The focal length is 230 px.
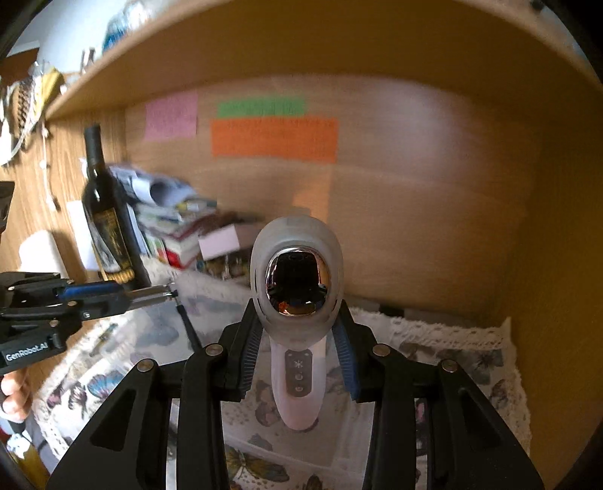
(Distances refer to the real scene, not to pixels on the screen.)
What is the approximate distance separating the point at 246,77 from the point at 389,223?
0.974ft

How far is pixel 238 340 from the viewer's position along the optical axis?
8.6cm

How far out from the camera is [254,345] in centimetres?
9.5

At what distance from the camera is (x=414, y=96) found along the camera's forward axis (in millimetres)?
217

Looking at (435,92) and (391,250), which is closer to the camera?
(435,92)

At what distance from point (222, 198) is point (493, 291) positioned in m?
0.495

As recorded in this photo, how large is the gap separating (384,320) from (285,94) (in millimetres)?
342

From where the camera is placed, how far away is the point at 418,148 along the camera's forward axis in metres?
0.248

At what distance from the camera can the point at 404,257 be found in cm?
32.2

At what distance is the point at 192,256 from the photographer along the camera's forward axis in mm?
344

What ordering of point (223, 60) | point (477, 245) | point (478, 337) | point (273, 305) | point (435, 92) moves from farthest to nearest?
point (477, 245)
point (478, 337)
point (435, 92)
point (223, 60)
point (273, 305)

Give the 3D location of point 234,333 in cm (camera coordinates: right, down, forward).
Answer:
(-2.6, 3.6, 9.2)

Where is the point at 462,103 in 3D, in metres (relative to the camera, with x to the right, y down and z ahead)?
(0.214, -0.187, 0.194)

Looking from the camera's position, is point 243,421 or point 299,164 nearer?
point 243,421

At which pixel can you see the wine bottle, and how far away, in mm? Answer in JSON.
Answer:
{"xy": [103, 211], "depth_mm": 236}

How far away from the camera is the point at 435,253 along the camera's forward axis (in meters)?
0.302

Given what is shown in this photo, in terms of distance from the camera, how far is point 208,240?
1.081 feet

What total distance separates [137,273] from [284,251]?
1.067ft
